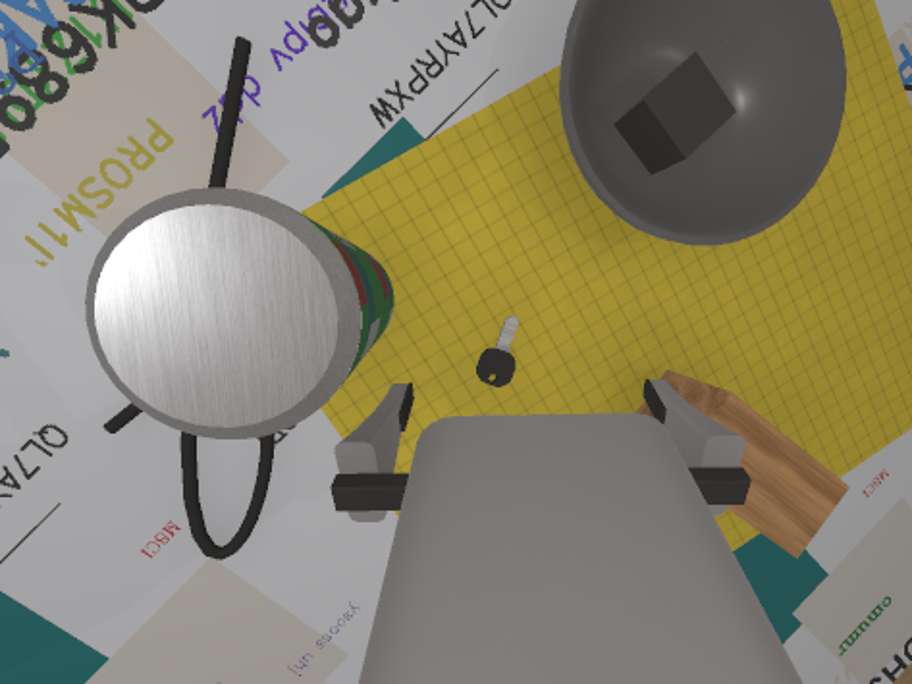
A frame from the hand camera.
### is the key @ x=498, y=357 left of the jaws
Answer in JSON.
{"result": true}

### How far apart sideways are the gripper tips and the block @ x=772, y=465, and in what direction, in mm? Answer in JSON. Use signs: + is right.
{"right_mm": 115}

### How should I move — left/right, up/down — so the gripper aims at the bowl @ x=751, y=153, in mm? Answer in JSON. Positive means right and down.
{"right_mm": 117, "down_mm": -71}

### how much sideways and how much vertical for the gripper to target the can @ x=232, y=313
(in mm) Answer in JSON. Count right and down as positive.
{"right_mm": -65, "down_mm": -53}

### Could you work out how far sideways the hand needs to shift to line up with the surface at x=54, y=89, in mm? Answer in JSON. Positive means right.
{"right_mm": -197}

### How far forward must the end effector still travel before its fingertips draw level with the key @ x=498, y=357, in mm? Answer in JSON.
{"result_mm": 67}

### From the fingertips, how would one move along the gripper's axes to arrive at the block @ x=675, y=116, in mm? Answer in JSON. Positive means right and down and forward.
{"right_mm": 68, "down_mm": -88, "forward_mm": 84}

